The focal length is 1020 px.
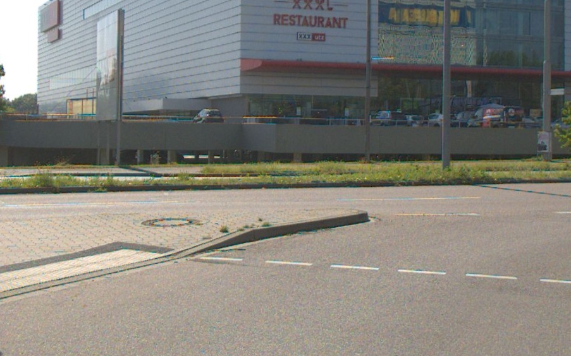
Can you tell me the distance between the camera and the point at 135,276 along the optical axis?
9597mm

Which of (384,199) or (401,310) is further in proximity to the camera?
(384,199)

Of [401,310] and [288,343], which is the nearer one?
[288,343]

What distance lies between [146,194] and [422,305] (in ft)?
39.2

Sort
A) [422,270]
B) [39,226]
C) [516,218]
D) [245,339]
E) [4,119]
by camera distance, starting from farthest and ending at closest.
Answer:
[4,119] > [516,218] > [39,226] > [422,270] > [245,339]

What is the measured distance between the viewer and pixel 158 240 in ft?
38.6

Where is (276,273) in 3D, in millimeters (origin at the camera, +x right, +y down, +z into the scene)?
(-96, 894, 10062)

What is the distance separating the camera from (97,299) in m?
8.42

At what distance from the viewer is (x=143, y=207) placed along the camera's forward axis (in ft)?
54.6

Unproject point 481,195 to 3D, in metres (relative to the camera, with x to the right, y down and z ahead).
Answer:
(3.82, 0.32, 20.20)

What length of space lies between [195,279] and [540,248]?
4539mm

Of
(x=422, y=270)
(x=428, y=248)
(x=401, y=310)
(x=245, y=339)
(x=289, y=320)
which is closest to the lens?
(x=245, y=339)

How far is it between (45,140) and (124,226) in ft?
127

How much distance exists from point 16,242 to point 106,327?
461 centimetres

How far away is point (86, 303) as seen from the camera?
26.9ft

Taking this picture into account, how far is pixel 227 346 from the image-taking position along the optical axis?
7.01 metres

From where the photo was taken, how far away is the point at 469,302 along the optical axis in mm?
8851

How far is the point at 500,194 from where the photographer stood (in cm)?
2028

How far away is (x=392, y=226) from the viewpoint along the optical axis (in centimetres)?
1380

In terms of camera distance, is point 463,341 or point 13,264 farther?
point 13,264

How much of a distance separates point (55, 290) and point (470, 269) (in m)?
4.19

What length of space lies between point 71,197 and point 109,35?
24.3 metres

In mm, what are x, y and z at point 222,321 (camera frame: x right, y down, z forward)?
(-474, 1029, 7725)
